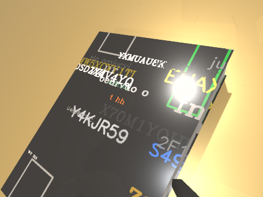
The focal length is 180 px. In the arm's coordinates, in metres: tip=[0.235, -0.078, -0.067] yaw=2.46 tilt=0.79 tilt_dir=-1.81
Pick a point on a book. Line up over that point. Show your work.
Book: pixel (118, 139)
Going straight down, the gripper lands at: (136, 183)
Gap right in the picture ~ -0.002 m
Gap up in the picture ~ 0.032 m
Picture right, in the arm's axes = (cos(yaw), sin(yaw)) = (cos(2.46), sin(2.46)) = (-0.777, 0.630)
Picture up, in the arm's axes = (-sin(yaw), cos(yaw)) = (-0.630, -0.777)
Move = gap right * picture right + gap up * picture up = -0.002 * (-0.777, 0.630) + 0.032 * (-0.630, -0.777) = (-0.019, -0.026) m
New position = tip + move = (0.235, -0.078) + (-0.019, -0.026) = (0.216, -0.104) m
Distance to move = sqrt((-0.019)**2 + (-0.026)**2) = 0.032 m
Lined up already (within 0.02 m)? 0.032 >= 0.02, so no
